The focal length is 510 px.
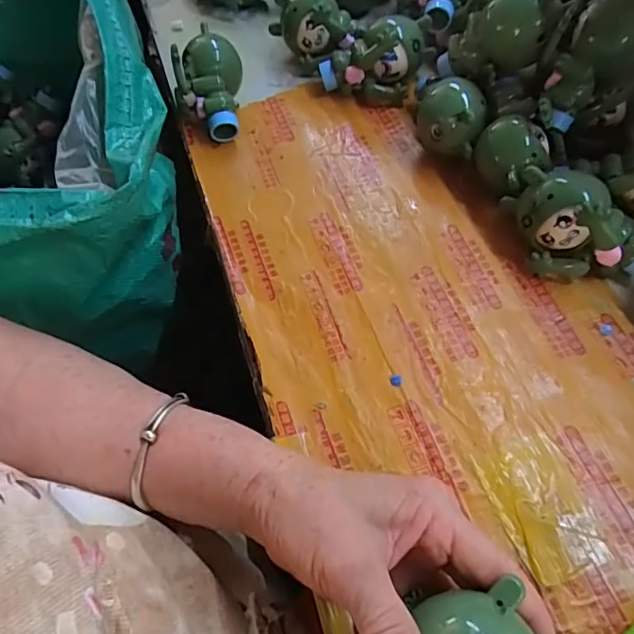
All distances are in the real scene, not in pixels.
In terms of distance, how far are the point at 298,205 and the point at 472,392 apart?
0.670 ft

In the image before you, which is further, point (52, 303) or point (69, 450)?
point (52, 303)

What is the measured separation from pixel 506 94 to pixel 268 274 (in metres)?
0.23

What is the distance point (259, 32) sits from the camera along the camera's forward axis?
21.40 inches

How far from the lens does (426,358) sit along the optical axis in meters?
0.35

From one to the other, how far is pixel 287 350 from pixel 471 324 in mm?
129

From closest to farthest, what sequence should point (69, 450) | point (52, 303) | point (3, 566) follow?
point (3, 566) < point (69, 450) < point (52, 303)

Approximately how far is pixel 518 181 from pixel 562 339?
0.12 m

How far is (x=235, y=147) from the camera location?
461 millimetres

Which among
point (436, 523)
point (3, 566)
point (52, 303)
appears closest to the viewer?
point (3, 566)

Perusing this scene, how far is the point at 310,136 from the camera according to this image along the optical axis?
1.531ft

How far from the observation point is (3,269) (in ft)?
1.02

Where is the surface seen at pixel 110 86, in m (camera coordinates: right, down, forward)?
(-0.145, -0.163, 0.360)

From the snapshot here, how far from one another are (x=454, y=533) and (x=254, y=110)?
41.3cm

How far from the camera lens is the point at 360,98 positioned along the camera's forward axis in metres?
0.49

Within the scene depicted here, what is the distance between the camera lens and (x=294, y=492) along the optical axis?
236 millimetres

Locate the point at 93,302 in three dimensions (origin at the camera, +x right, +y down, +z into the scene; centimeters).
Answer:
(-15.9, -1.0, 36.2)

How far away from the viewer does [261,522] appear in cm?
24.0

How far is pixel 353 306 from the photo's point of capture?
0.37m

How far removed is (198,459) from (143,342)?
23.7cm

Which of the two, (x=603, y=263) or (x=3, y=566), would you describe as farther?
(x=603, y=263)

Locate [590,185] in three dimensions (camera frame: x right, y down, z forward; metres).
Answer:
(0.187, -0.090, 0.356)
